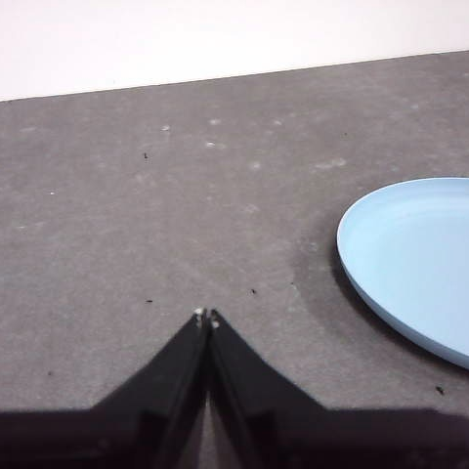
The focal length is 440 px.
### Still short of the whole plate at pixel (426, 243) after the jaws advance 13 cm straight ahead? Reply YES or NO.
YES

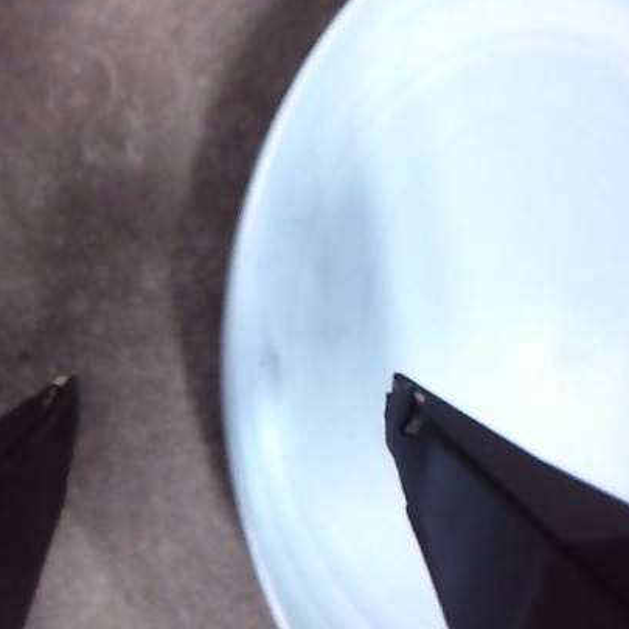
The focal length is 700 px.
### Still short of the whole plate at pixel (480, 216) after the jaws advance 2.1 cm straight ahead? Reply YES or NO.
YES

